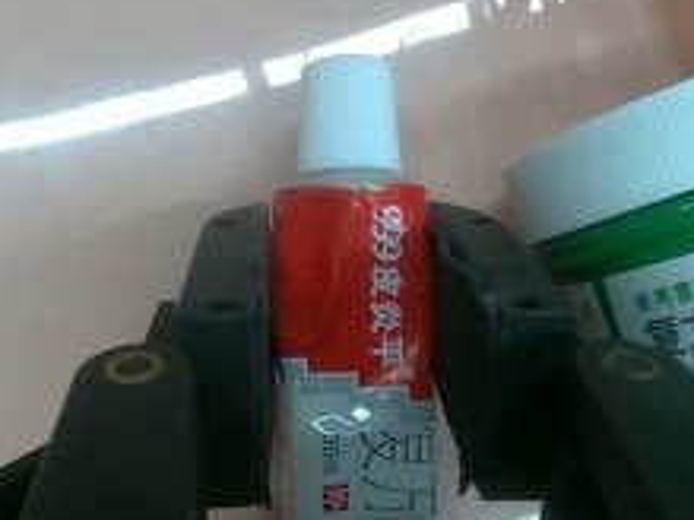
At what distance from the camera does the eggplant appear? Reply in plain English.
I'd need a view that shows the eggplant, and this one doesn't.
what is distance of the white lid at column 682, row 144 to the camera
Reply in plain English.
The distance from the camera to the white lid at column 682, row 144 is 8.0 centimeters.
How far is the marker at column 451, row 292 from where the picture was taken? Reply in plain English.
I can't tell, because I don't see any marker.
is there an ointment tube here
Yep.
